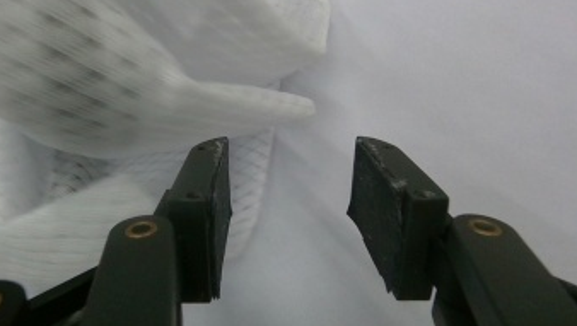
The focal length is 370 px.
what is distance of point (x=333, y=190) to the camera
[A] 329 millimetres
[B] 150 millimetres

B

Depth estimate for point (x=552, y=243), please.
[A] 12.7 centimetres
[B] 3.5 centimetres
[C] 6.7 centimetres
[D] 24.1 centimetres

A

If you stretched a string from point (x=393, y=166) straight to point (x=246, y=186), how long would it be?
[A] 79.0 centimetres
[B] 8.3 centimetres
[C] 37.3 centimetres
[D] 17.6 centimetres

B

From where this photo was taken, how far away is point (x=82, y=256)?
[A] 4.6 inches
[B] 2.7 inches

A

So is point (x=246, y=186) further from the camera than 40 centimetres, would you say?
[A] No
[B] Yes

A

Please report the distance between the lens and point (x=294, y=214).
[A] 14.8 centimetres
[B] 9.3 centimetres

A

